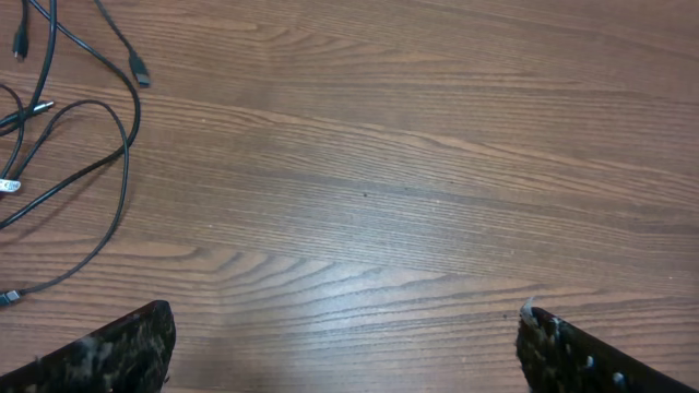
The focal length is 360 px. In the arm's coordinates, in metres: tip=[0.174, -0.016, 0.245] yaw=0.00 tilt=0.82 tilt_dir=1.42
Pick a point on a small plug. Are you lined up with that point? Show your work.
Small plug: at (137, 64)
Spot straight below the gripper: (303, 325)
Offset right in the picture ≈ -0.198 m
Offset up in the picture ≈ 0.267 m
Picture right, in the arm's axes = (cos(yaw), sin(yaw)) = (cos(0.00), sin(0.00)) = (1.000, 0.000)
Picture up, in the arm's axes = (-sin(yaw), cos(yaw)) = (0.000, 1.000)
Move = offset right × picture right + offset up × picture up = -0.198 × (1.000, 0.000) + 0.267 × (0.000, 1.000) = (-0.198, 0.267) m
New position = tip + move = (0.174, -0.016) + (-0.198, 0.267) = (-0.024, 0.251) m
Length of the move = √((-0.198)² + 0.267²) = 0.332 m
Lined up (within 0.02 m)? 0.332 ≥ 0.02, so no
